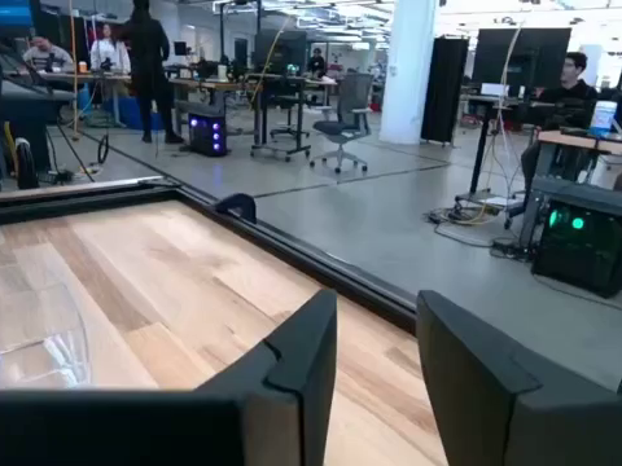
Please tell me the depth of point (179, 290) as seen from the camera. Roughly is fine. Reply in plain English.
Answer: The distance from the camera to point (179, 290) is 0.5 m.
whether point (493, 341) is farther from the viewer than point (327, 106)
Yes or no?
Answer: no
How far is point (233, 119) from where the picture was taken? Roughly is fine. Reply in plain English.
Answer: From the viewpoint of this photo, point (233, 119) is 6.0 m away.
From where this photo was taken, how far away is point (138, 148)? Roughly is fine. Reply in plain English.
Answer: The camera is separated from point (138, 148) by 5.3 m.
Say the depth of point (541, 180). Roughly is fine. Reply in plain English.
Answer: The camera sees point (541, 180) at a depth of 2.8 m.
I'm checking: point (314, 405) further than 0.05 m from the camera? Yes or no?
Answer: yes
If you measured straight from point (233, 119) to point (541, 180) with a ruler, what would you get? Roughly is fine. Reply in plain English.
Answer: Straight-line distance, point (233, 119) to point (541, 180): 4.4 m.
